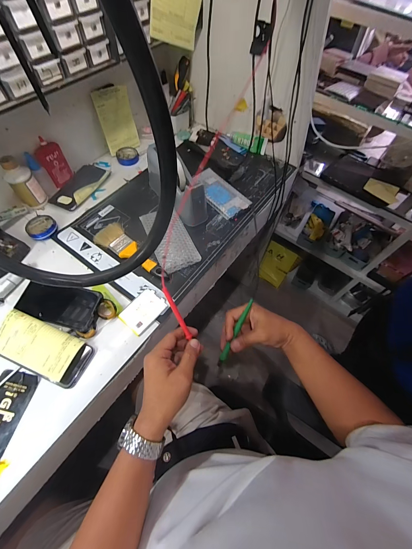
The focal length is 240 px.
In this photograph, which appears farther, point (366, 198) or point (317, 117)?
point (317, 117)

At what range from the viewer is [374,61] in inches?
54.09

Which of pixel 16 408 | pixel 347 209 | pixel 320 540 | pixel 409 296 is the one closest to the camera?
pixel 320 540

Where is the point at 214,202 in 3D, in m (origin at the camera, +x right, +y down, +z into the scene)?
(0.022, -0.183, 0.620)

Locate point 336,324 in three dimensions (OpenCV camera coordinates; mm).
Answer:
(692, 265, 1294)

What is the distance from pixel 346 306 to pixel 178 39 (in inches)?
52.89

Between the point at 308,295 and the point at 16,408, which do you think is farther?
the point at 308,295

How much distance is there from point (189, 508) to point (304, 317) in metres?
1.181

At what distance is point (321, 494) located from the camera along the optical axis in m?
0.218

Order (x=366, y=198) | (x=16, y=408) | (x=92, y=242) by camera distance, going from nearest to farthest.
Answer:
(x=16, y=408), (x=92, y=242), (x=366, y=198)

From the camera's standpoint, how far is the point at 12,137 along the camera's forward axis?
521mm

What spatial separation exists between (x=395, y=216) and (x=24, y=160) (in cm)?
114.0

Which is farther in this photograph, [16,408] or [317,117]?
[317,117]

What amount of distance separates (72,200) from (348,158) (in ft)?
3.528

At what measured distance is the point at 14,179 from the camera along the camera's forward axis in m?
0.532

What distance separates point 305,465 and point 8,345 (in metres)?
0.485

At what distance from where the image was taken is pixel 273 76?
592 millimetres

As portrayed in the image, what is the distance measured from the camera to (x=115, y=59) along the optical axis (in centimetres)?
49.4

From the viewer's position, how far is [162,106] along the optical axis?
19.7 cm

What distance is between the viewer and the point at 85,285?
304 mm

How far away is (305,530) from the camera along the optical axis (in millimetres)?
201

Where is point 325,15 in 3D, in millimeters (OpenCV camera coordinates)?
(232, -503, 472)

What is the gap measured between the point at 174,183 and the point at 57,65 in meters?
0.399
